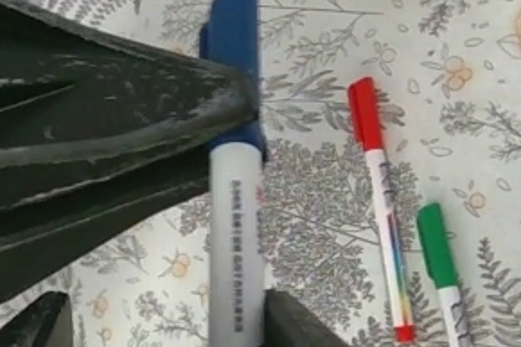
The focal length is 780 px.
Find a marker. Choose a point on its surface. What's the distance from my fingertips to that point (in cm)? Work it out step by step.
Where the fingertips would meet: pixel (164, 311), depth: about 14.9 cm
Marker: pixel (360, 94), depth: about 41.6 cm
Ahead = object depth - fingertip depth = 41.6 - 14.9 = 26.7 cm
Right of the fingertips: about 10.3 cm
Down from the fingertips: about -8.3 cm
Total distance = sqrt(ahead^2 + right^2 + down^2) = sqrt(26.7^2 + 10.3^2 + (-8.3)^2) = 29.8 cm
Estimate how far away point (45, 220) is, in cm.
17.2
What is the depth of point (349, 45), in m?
0.435
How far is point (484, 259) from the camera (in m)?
0.374
